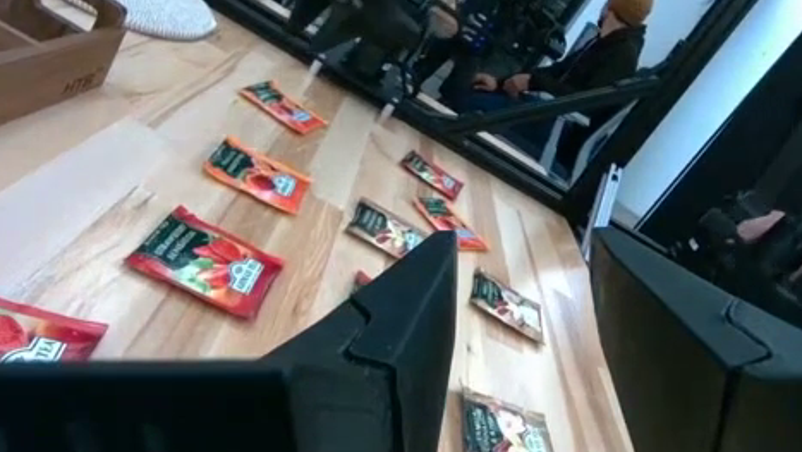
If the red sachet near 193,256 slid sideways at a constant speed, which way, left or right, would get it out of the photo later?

right

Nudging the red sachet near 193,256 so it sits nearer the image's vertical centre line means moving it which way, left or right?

right

